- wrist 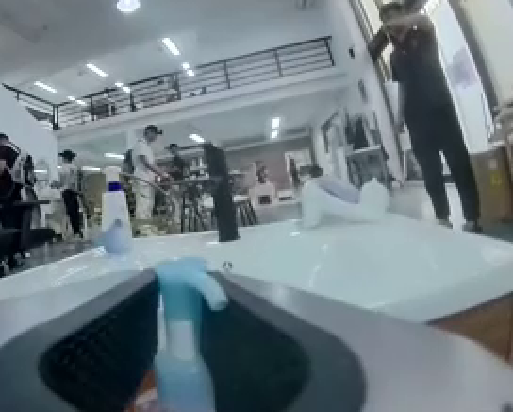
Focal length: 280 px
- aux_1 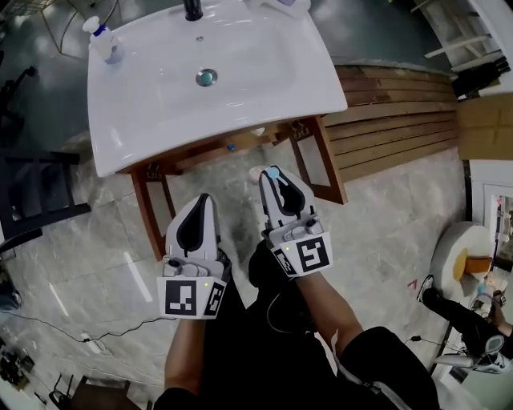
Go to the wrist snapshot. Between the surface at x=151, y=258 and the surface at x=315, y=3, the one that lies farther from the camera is the surface at x=315, y=3.
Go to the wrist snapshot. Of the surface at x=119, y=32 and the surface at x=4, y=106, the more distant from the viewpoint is the surface at x=119, y=32.
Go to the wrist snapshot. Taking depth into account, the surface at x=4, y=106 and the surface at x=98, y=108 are 10.5 feet apart.
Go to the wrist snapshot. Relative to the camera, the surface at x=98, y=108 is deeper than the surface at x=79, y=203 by 6.4 feet.
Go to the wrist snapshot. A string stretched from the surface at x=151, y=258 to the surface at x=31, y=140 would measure 17.1 feet.
